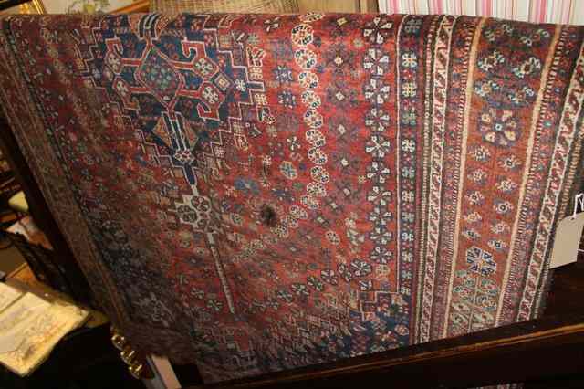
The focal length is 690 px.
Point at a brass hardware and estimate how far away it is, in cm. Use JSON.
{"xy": [130, 356], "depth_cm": 106.9}
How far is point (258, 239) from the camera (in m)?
0.797
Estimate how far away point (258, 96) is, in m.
0.701
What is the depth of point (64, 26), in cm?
76.6
